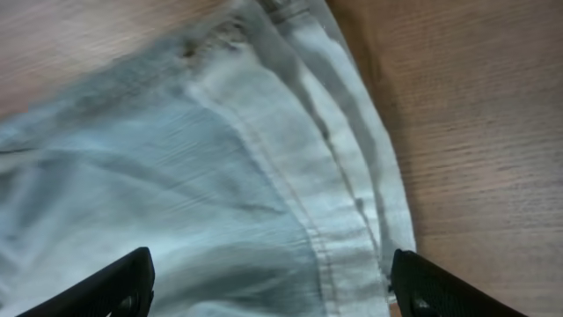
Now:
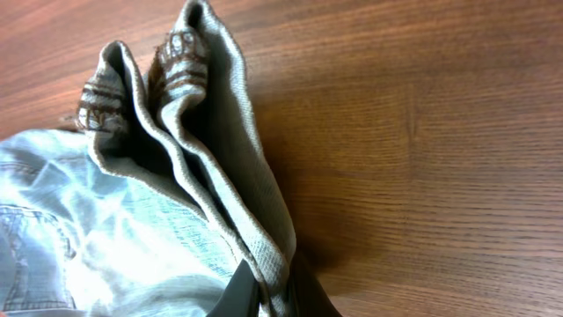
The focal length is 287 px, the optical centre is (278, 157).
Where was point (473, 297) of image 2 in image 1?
[456, 235]
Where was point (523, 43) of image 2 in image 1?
out of view
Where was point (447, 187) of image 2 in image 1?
[423, 132]
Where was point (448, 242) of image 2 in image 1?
[428, 190]
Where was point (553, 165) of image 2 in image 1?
[538, 87]
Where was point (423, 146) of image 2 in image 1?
[393, 90]
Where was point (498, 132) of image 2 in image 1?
[479, 58]
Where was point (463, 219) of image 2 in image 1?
[442, 164]
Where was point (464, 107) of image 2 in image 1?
[437, 33]
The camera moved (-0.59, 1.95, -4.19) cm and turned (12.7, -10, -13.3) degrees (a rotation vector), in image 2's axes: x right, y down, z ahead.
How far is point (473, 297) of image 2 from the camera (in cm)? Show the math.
Same point in image 1: (456, 235)
Lens distortion: small
With the camera's turn undone = (456, 235) rotated by (-12.7, 10, 13.3) degrees = (524, 385)
Parallax in y = 385 - 297 = 88 px
Pixels from centre = 385 - 157 = 228 px
Depth = (focal length · move down - pixels from centre · move ahead) / parallax = (287 · 1.95 - 228 · (-4.19)) / 88 = (559.65 - (-955.32)) / 88 = 1514.97 / 88 = 17.2 cm
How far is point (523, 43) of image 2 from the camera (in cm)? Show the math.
Same point in image 1: out of view, so can't triangulate
Depth ≈ 13.8 cm
